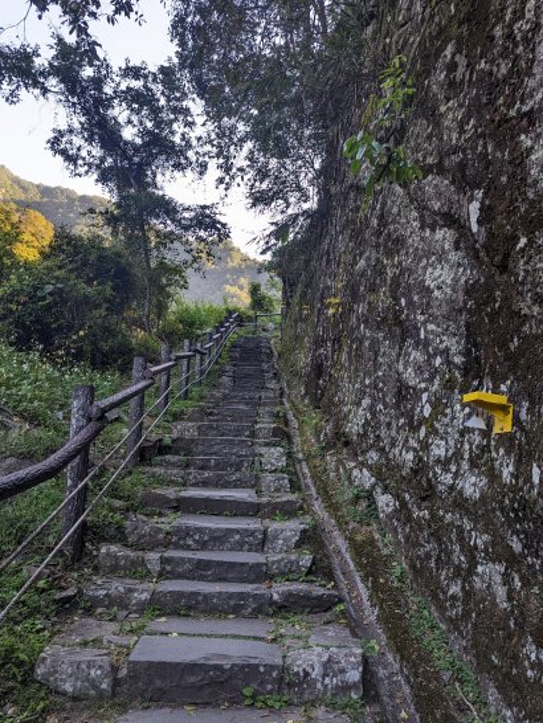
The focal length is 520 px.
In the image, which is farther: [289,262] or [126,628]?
[289,262]

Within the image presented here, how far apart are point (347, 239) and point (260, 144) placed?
3.06 metres

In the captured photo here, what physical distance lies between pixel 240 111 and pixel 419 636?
827 centimetres

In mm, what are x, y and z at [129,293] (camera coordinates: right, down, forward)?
(-3593, -1722, 13061)

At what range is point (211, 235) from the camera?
1414cm

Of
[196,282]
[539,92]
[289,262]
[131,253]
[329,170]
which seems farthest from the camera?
[196,282]

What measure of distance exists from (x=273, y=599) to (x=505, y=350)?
84.0 inches

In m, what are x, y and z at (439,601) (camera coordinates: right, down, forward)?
(0.94, 1.34, 2.93)

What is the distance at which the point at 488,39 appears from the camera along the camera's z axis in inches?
129

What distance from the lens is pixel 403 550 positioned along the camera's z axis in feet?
11.3

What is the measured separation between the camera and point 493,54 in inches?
125

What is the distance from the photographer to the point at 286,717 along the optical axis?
8.55 feet

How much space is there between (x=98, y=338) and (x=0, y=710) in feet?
30.2

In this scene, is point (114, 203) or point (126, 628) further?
point (114, 203)

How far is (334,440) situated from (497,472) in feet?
8.72

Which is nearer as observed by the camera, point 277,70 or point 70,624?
point 70,624

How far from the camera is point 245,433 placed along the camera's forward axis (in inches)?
252

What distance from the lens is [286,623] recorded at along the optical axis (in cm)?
326

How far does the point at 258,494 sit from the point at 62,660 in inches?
93.3

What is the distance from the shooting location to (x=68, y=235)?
12.6 m

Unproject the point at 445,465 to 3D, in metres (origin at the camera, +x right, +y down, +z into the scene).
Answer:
(1.04, 0.62, 3.11)

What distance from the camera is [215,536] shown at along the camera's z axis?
3.99 meters

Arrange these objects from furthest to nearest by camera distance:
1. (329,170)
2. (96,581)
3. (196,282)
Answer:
(196,282)
(329,170)
(96,581)
